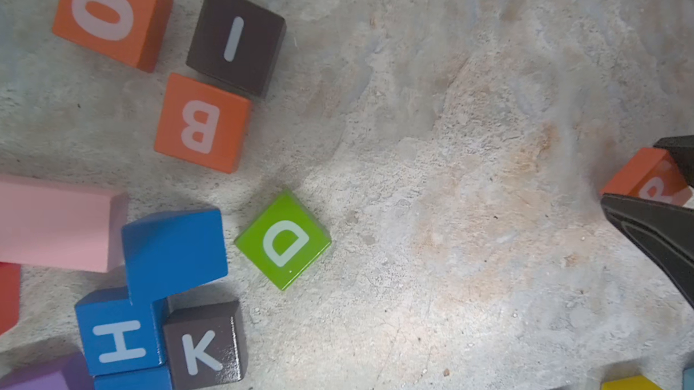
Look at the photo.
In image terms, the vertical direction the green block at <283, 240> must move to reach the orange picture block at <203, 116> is up.
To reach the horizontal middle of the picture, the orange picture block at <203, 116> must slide right.
